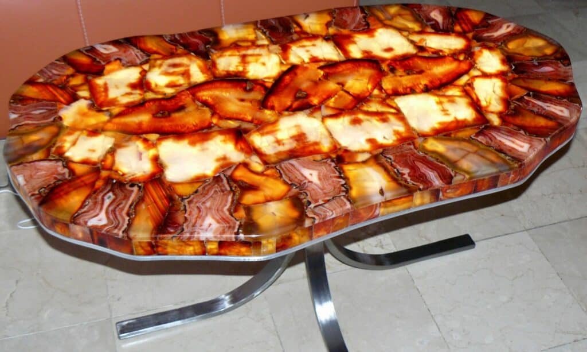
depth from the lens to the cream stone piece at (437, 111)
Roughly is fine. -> 2.0 m.
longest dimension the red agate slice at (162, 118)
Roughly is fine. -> 0.2 m.
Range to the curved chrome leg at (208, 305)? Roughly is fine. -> 2.2 m.
